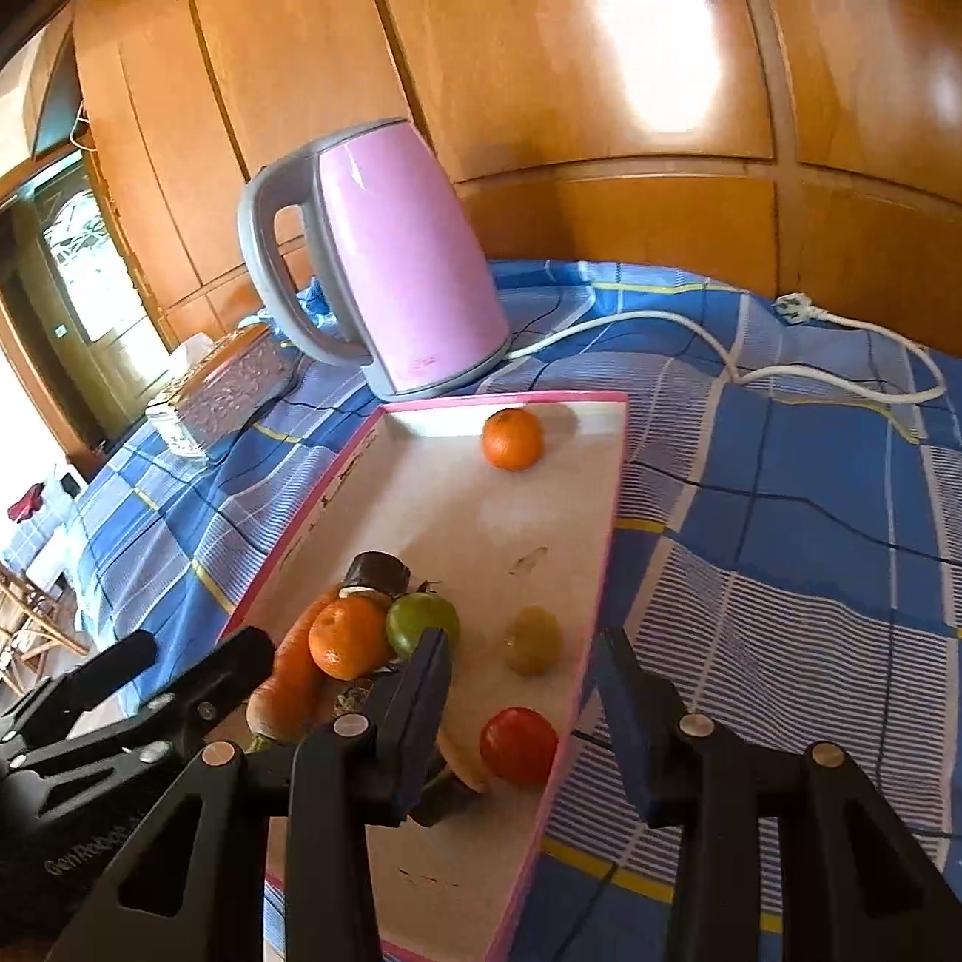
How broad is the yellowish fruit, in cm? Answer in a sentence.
The real-world width of the yellowish fruit is close to 2.4 centimeters.
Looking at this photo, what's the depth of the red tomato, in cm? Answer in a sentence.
Looking through the camera, the red tomato is about 14.6 centimeters away.
